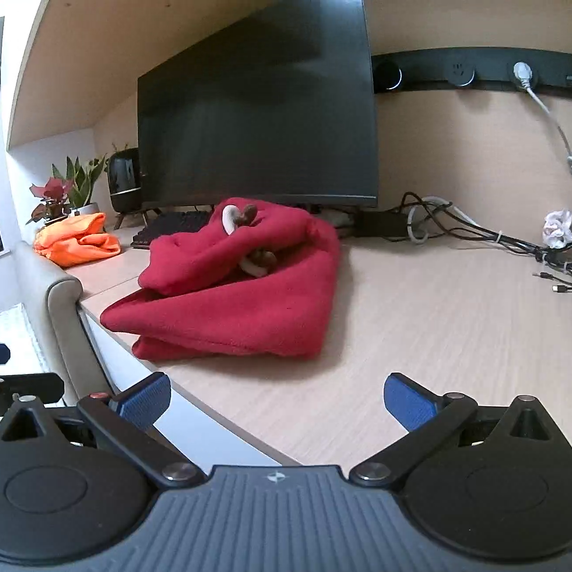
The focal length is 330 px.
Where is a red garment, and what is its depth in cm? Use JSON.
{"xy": [197, 304], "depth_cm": 29.8}
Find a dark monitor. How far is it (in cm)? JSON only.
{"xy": [265, 110], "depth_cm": 53.0}
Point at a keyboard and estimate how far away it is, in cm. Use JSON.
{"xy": [189, 221], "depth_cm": 74.2}
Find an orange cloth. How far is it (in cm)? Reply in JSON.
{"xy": [72, 241], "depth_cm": 69.0}
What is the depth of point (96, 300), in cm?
50.5
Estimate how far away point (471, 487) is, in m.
0.046
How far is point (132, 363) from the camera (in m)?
0.384
